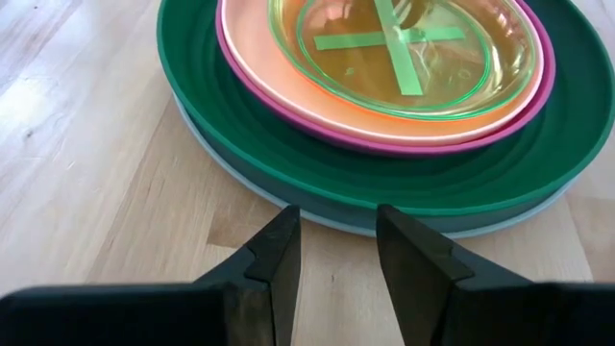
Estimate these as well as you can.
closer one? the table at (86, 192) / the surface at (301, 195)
The surface at (301, 195) is in front.
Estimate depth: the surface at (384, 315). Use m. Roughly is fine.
The camera is 0.14 m from the surface at (384, 315).
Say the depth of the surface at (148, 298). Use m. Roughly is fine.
It's 0.04 m away.
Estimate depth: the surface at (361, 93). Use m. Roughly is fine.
0.15 m.
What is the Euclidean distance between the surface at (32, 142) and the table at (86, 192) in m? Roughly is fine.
Just about 0.05 m.
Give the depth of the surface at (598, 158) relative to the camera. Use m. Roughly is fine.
The camera is 0.19 m from the surface at (598, 158).
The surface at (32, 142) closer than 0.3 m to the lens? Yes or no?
Yes.
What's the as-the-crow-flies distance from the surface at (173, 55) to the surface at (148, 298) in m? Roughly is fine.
Just about 0.15 m.
